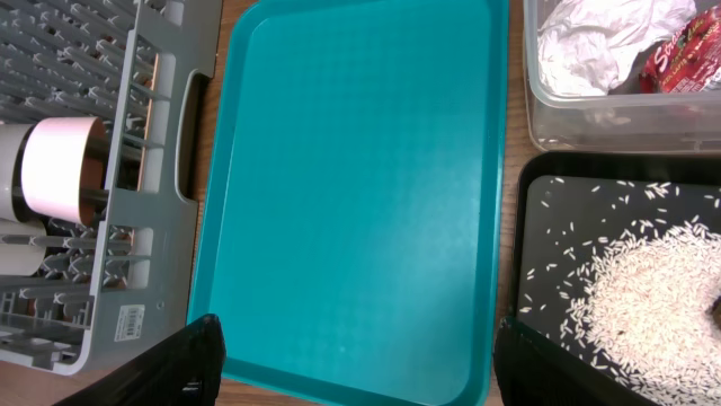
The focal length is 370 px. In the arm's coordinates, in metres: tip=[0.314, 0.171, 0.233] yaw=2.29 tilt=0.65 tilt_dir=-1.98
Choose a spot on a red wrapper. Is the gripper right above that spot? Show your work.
Red wrapper: pixel (682, 69)
Where the gripper would land: (444, 281)
Gap right in the image ≈ 0.182 m
Gap up in the image ≈ 0.159 m
Image right, in the arm's axes = (cos(yaw), sin(yaw)) = (cos(2.29), sin(2.29)) = (-0.659, 0.752)
Image up, in the arm's axes = (-sin(yaw), cos(yaw)) = (-0.752, -0.659)
Move = gap right * image right + gap up * image up = 0.182 * (-0.659, 0.752) + 0.159 * (-0.752, -0.659) = (-0.240, 0.032) m
Goal = tip + move = (0.314, 0.171) + (-0.240, 0.032) = (0.074, 0.203) m
Distance to move = sqrt((-0.240)^2 + 0.032^2) = 0.242 m
Lined up (within 0.02 m)? 0.242 >= 0.02, so no
